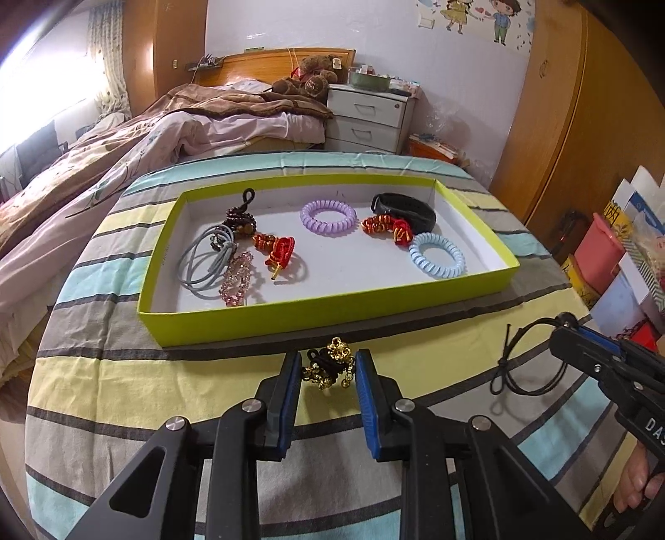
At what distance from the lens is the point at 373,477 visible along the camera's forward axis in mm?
102

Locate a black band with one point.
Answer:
(405, 212)

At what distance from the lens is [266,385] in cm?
9.2

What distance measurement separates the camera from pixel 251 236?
20.5 centimetres

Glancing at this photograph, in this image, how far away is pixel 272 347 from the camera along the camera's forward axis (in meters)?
0.14

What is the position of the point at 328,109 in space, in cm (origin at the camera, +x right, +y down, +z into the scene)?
(-0.9, -91.0, 104.9)

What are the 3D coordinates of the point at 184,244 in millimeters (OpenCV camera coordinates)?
(-128, -41, 197)

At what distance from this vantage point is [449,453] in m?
0.06

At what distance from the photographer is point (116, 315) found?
0.14m

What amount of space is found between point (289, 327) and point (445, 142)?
5.471 feet

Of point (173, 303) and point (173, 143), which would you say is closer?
point (173, 303)

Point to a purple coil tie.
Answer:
(328,217)

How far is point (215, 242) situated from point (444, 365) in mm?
199

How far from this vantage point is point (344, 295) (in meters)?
0.13

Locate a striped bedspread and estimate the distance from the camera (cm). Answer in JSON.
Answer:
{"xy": [125, 374], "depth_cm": 11.5}

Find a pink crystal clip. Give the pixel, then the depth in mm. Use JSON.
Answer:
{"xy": [237, 278], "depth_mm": 173}

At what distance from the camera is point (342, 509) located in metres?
0.09

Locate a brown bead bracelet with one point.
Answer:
(239, 220)

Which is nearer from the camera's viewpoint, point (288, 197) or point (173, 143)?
point (288, 197)

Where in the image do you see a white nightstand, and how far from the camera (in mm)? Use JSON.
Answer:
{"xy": [370, 121], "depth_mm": 1027}

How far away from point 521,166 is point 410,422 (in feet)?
4.22

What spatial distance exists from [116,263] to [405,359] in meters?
0.25

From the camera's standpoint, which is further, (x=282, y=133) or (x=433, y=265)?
(x=282, y=133)
